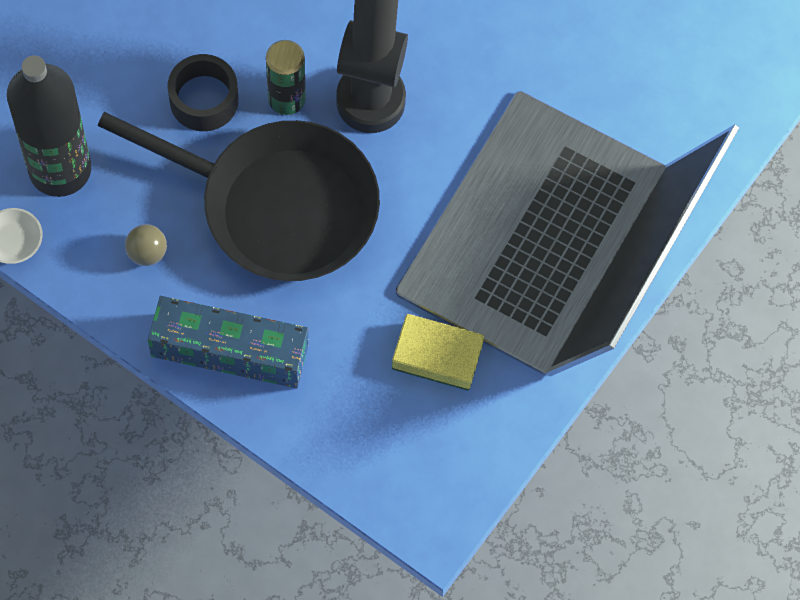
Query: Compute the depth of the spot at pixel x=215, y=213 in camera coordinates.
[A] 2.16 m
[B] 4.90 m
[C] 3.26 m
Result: C
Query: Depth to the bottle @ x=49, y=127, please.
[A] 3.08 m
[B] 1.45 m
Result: A
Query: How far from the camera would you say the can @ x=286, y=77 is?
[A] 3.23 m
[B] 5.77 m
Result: A
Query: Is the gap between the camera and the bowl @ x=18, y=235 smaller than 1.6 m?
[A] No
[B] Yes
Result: A
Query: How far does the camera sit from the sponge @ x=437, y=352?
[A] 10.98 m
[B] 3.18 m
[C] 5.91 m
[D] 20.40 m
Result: B
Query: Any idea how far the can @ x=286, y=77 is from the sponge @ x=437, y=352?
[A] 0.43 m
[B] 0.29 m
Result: A
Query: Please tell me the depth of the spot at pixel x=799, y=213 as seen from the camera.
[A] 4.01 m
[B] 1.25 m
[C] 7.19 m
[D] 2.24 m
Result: A
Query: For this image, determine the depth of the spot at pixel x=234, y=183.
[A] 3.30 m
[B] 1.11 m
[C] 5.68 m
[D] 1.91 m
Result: A
